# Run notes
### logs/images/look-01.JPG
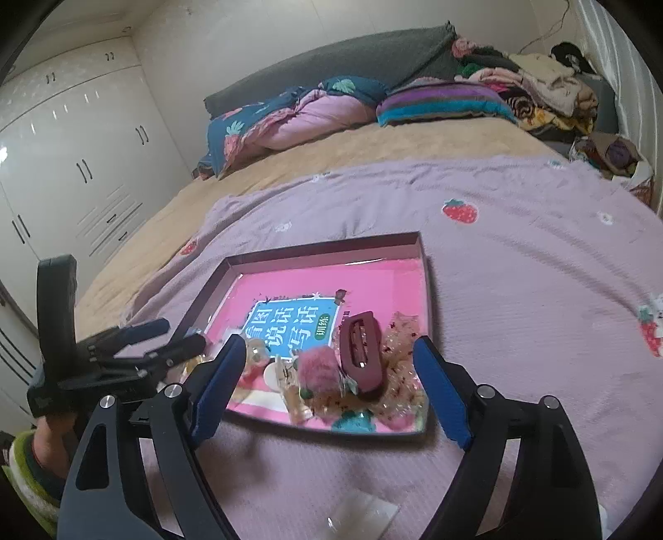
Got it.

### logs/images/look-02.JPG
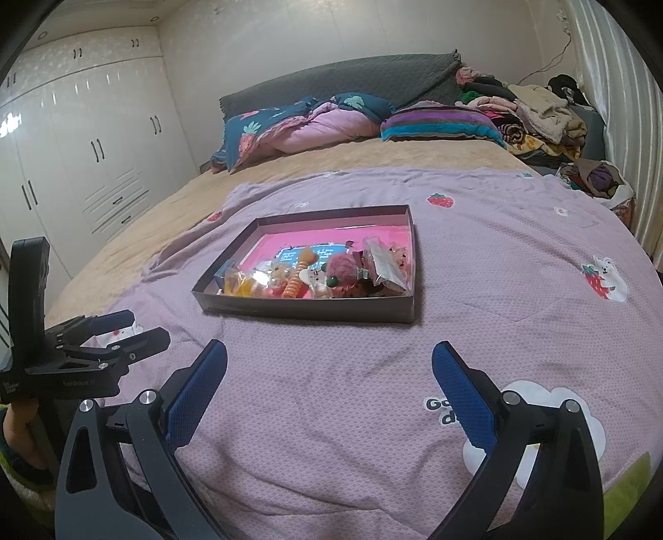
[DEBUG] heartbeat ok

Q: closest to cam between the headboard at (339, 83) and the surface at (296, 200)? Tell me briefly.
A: The nearer one is the surface at (296, 200).
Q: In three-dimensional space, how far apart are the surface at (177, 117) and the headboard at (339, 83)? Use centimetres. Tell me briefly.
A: About 193.4 cm, straight-line.
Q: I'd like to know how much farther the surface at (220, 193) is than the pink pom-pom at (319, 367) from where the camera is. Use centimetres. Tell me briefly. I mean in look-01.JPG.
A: By about 78.0 cm.
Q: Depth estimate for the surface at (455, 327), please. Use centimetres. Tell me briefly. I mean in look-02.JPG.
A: About 24.0 cm from the camera.
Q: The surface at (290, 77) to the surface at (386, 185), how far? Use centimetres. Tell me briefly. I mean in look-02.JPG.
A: I'd say 194.4 cm.
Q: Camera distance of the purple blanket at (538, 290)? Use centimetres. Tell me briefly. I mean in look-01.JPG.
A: It's roughly 20.5 cm from the lens.
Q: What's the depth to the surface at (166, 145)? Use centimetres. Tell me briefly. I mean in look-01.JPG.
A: Close to 213.2 cm.
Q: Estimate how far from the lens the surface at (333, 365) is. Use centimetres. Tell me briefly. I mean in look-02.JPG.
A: I'd estimate 24.2 cm.
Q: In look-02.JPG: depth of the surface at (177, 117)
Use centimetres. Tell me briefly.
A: Roughly 215.9 cm from the viewpoint.
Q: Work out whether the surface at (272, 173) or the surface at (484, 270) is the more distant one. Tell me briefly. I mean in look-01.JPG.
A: The surface at (272, 173) is the more distant one.
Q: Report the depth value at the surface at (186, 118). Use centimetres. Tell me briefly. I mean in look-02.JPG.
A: About 219.0 cm from the camera.
